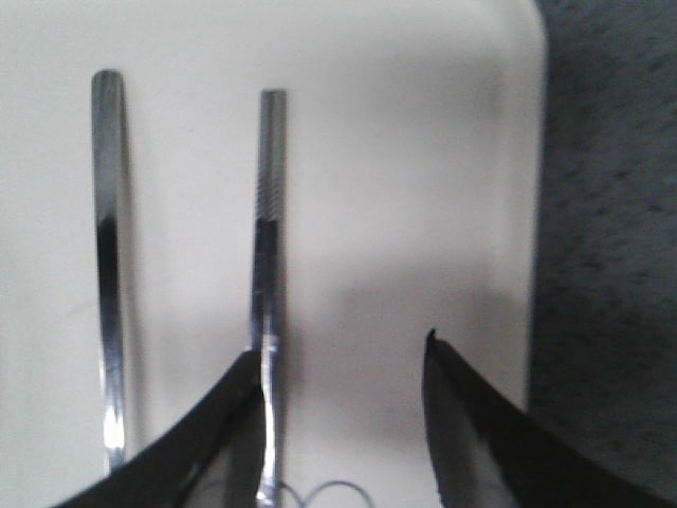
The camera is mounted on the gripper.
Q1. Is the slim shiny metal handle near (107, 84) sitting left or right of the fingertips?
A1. left

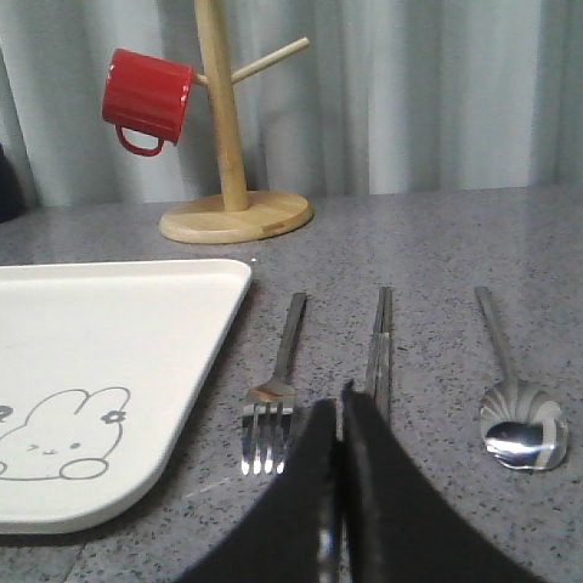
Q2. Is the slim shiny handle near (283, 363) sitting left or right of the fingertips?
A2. left

